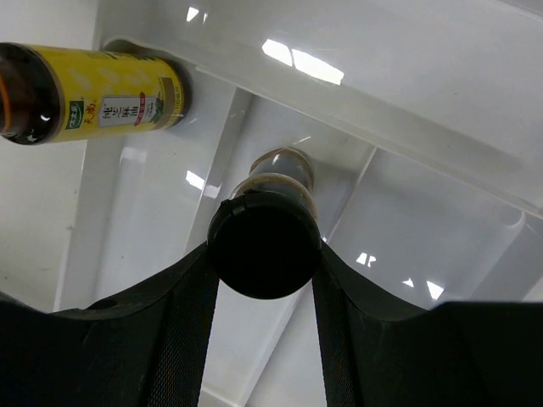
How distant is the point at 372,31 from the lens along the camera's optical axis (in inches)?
7.18

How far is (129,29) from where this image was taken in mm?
195

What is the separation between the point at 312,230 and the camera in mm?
119

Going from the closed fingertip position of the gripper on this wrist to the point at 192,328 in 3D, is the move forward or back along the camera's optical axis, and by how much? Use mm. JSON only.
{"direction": "back", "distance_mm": 48}

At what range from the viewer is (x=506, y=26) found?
0.168m

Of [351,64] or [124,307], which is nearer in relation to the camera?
[124,307]

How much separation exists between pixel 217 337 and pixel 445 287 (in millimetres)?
179

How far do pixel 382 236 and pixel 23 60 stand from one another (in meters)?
0.199

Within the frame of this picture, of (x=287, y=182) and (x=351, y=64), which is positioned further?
(x=351, y=64)

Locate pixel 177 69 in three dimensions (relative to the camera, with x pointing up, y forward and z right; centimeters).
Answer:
(8.4, 21.3, -6.5)

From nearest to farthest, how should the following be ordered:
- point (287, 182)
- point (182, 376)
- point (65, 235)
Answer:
point (182, 376) → point (287, 182) → point (65, 235)

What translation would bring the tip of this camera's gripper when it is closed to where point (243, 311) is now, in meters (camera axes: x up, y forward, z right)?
(-0.067, 0.110, -0.022)

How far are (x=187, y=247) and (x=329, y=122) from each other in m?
0.139

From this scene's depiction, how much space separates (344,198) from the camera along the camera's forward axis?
0.214 m

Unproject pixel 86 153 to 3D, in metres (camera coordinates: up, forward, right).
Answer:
(0.030, 0.209, -0.122)

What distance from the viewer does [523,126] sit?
0.588 feet

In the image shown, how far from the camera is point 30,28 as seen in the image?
23.2cm

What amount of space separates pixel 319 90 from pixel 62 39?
18.4 centimetres

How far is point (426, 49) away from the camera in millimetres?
179

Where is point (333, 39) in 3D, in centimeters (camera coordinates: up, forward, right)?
(9.2, 18.8, 3.1)

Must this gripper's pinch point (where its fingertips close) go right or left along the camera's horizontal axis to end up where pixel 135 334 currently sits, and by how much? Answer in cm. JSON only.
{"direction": "left", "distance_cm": 2.1}

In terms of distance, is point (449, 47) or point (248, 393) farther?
point (248, 393)

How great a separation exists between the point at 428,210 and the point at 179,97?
0.543 feet

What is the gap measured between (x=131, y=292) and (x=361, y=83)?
0.538ft

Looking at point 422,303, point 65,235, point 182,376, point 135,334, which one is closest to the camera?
point 135,334

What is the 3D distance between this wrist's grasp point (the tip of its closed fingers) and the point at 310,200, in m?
0.028

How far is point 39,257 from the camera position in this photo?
11.78 inches
